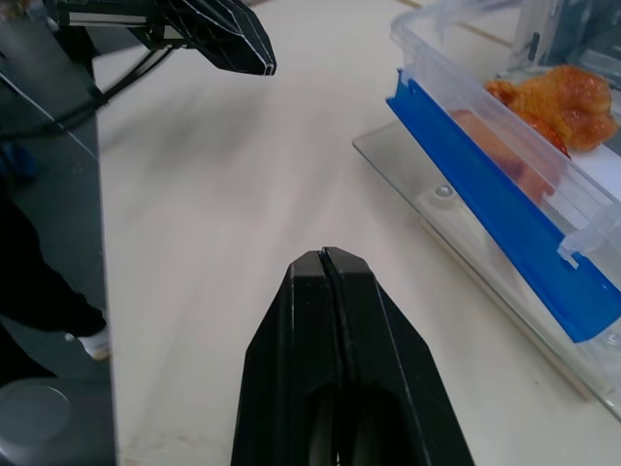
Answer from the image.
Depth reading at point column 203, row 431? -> approximately 176 mm
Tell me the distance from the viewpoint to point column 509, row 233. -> approximately 153 mm
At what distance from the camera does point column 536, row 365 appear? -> approximately 165 mm
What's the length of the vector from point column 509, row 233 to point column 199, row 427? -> approximately 161 mm
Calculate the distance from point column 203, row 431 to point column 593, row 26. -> approximately 346 mm
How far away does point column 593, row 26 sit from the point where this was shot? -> approximately 260 mm
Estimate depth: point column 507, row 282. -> approximately 192 mm
